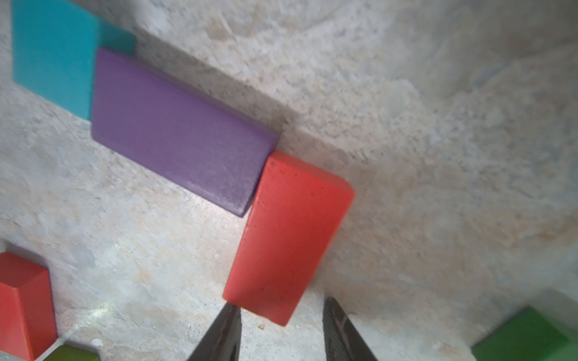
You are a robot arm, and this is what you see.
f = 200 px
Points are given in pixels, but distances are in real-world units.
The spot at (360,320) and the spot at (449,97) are 0.095m apart.
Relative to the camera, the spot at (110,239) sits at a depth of 0.108m.
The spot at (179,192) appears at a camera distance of 0.091m.
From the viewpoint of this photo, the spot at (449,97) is 0.067m away.
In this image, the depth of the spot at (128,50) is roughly 0.072m.
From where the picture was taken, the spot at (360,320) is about 0.099m away.
